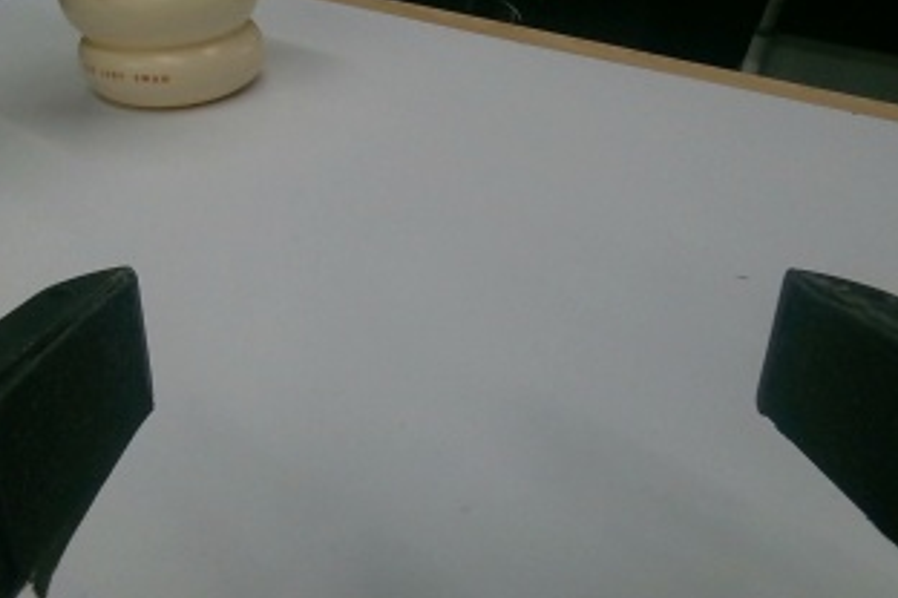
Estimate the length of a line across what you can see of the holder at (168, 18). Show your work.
Physical span ≈ 9.2 cm
Edge pixels: (67, 18), (251, 18)
Apparent span = 251 − 67 = 184 px
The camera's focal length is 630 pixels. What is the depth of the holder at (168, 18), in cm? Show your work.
Depth = focal length × physical span / apparent span = 630 × 9.2 / 184 = 31.5 cm
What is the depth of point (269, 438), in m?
0.17
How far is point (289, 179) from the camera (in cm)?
27.8
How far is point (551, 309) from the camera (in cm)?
21.0
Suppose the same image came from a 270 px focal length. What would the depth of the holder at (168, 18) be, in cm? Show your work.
Depth = focal length × physical span / apparent span = 270 × 9.2 / 184 = 13.5 cm
